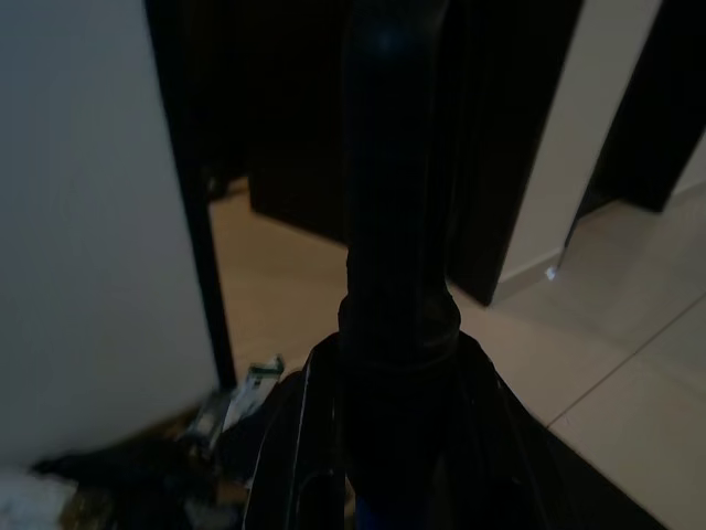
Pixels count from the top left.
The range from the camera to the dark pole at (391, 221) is 6.3 cm.
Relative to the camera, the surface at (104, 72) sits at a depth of 43.8 cm.
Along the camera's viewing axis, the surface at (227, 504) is 63.9 cm out.
